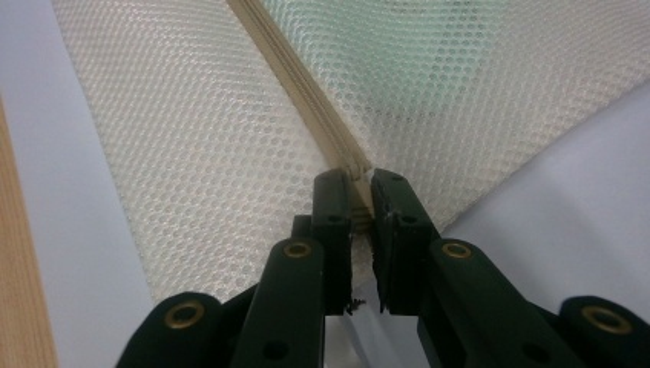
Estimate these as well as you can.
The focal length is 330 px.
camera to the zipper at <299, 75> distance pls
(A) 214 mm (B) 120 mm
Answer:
B
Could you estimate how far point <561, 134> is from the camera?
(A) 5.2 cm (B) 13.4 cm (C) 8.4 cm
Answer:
B
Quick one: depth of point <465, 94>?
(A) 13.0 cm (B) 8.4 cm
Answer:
A
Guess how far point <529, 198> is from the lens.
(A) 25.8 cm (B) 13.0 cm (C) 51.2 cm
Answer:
B
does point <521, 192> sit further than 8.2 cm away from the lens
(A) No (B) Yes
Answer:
B
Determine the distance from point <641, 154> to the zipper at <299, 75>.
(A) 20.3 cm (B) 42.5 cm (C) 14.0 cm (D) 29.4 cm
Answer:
C
